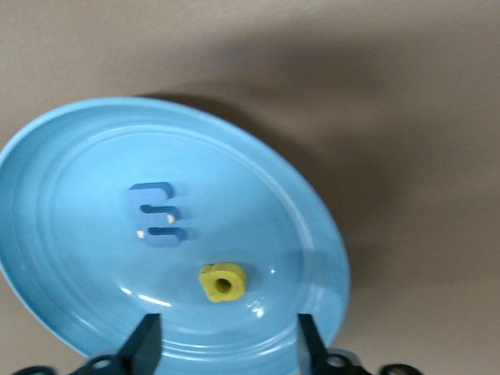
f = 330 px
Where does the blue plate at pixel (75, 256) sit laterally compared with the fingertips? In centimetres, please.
Looks like 9.7 cm to the left.

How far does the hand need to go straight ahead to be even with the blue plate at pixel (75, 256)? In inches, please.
1.5 in along the approach axis.

